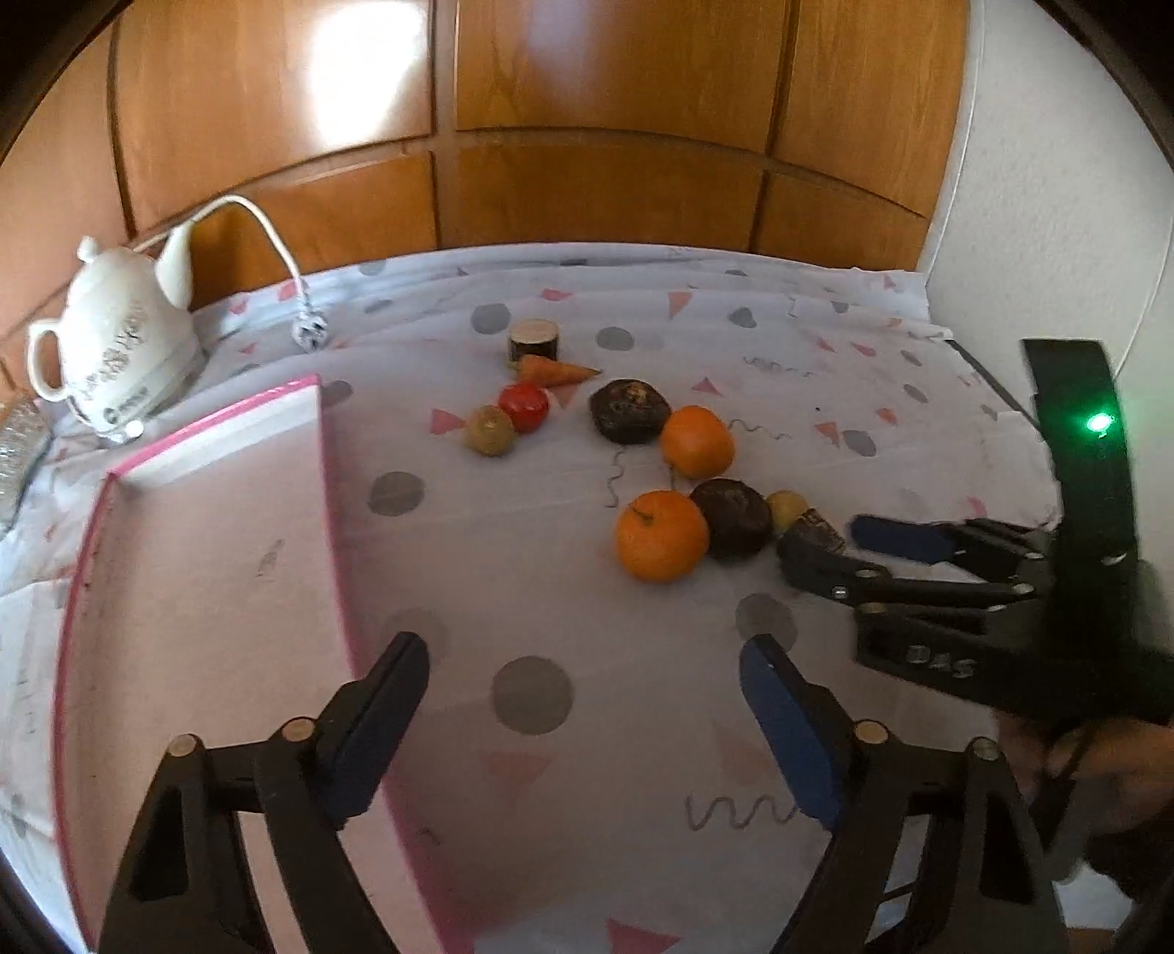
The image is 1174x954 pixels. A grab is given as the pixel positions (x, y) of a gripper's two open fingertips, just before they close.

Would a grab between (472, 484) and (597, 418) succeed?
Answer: No

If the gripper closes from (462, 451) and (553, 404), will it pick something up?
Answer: Yes

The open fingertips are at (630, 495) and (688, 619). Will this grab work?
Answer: Yes

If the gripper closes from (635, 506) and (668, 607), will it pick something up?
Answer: Yes

